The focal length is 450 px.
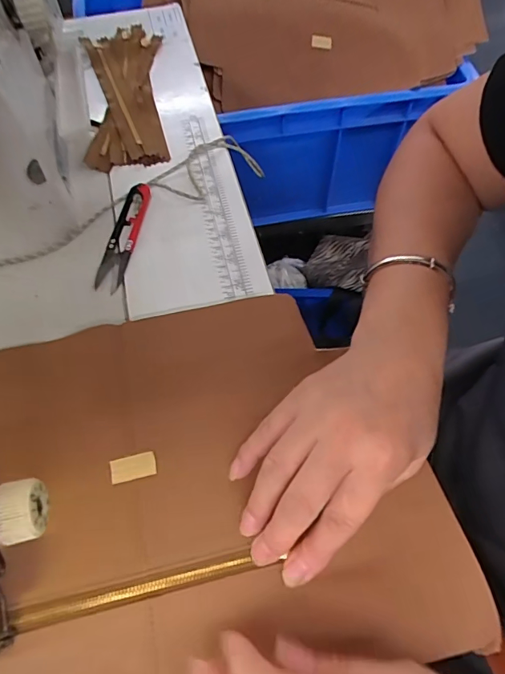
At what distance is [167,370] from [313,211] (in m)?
0.485

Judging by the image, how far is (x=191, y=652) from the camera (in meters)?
0.234

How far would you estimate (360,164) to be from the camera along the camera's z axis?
2.133ft

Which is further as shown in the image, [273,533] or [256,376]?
[256,376]

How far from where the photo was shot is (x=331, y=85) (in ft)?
2.280

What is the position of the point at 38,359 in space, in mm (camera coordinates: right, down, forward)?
(-148, 16, 313)

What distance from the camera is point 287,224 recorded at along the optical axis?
723 millimetres

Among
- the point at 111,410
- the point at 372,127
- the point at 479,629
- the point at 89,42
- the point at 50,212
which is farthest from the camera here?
the point at 372,127

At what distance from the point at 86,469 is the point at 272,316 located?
0.162 meters

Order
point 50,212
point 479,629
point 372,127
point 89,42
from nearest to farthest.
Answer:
point 479,629
point 50,212
point 89,42
point 372,127

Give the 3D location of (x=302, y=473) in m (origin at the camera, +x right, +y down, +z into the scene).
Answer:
(0.026, 0.071, 0.235)

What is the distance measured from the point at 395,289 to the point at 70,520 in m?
0.247

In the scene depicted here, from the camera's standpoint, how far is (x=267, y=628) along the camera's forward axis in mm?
237

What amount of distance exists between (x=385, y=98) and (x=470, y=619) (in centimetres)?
55.4

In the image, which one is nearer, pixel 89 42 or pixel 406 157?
pixel 406 157

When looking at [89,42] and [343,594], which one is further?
[89,42]

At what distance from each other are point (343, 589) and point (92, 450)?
16.7 centimetres

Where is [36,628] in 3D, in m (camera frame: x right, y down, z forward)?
(-0.115, 0.156, 0.241)

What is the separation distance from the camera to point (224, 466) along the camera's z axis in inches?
11.03

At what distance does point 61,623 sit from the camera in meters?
0.242

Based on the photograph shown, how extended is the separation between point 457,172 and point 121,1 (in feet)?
2.077

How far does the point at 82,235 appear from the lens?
0.369 metres

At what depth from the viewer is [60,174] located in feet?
1.170
